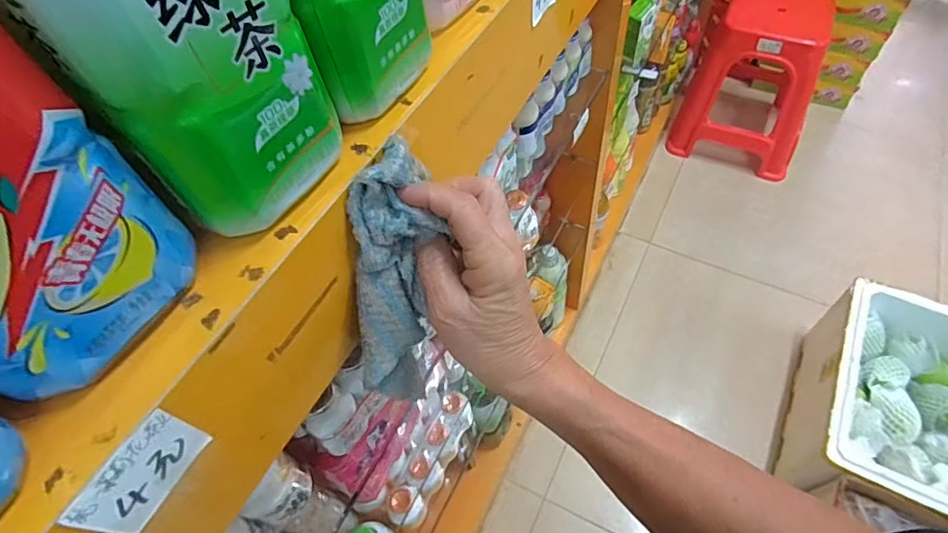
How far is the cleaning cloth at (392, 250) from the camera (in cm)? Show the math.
Opposite edges: (392, 136), (415, 396)
Actual size ~ 16.2 cm
Size in the image = sqrt((415 - 392)**2 + (396 - 136)**2) = 261 px
Focal length ~ 530 px
Depth = focal length * actual size / size in the image = 530 * 16.2 / 261 = 32.9 cm
